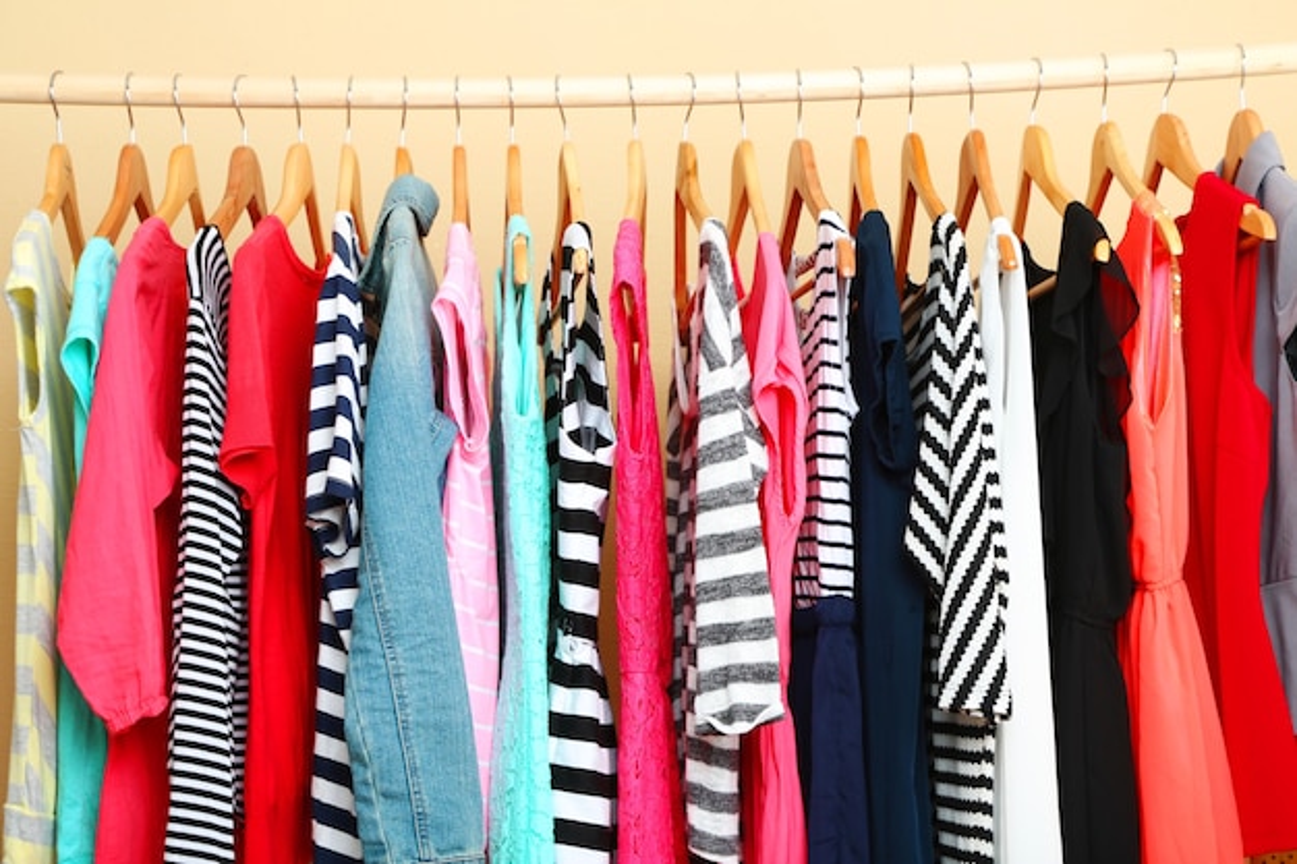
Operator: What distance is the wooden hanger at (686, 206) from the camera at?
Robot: 1941 millimeters.
